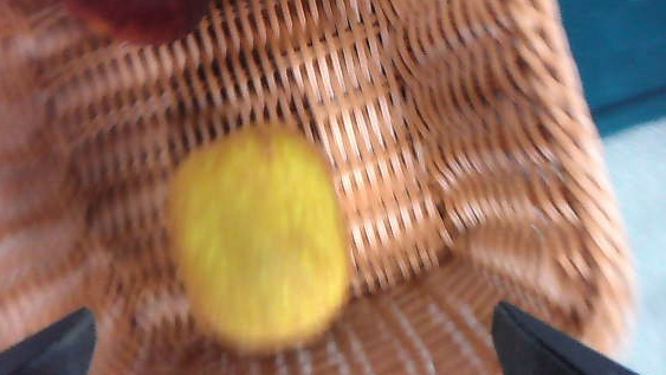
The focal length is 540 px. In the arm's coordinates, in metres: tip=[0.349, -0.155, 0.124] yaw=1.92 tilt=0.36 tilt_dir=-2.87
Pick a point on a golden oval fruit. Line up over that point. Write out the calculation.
Golden oval fruit: at (258, 237)
Spot straight below the gripper: (295, 285)
Error right in the picture ≈ -0.012 m
Error up in the picture ≈ 0.015 m
Picture right, in the arm's axes = (cos(yaw), sin(yaw)) = (cos(1.92), sin(1.92)) = (-0.342, 0.940)
Picture up, in the arm's axes = (-sin(yaw), cos(yaw)) = (-0.940, -0.342)
Move = error right × picture right + error up × picture up = -0.012 × (-0.342, 0.940) + 0.015 × (-0.940, -0.342) = (-0.010, -0.016) m
Target = tip + move = (0.349, -0.155) + (-0.010, -0.016) = (0.339, -0.171) m
Distance to move = √((-0.010)² + (-0.016)²) = 0.019 m
Lined up before moving (within 0.02 m)? 0.019 < 0.02, so yes
